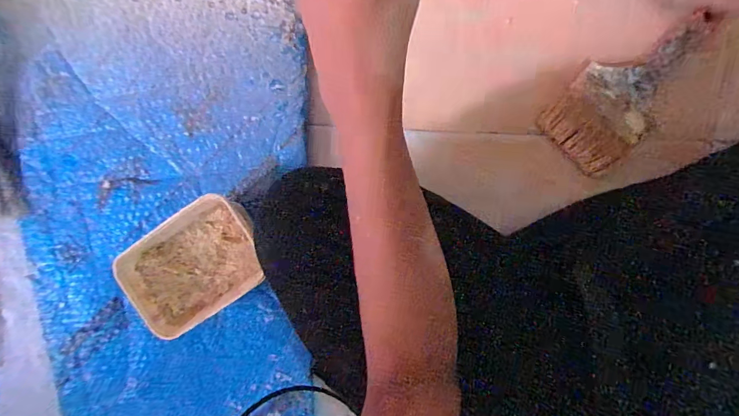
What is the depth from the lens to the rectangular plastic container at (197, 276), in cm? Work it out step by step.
Edge pixels: (130, 303), (251, 222)
Actual span across the line of sight ≈ 17.9 cm
Span in pixels = √((251 - 130)² + (303 - 222)²) = 146 px
Focal length ≈ 400 px
Distance = focal length × actual span / span in pixels = 400 × 17.9 / 146 = 49.0 cm
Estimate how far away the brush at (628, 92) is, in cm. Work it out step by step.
Edge pixels: (708, 9), (573, 164)
Actual span across the line of sight ≈ 22.5 cm
Span in pixels = √((708 - 573)² + (164 - 9)²) = 206 px
Distance = focal length × actual span / span in pixels = 400 × 22.5 / 206 = 43.7 cm
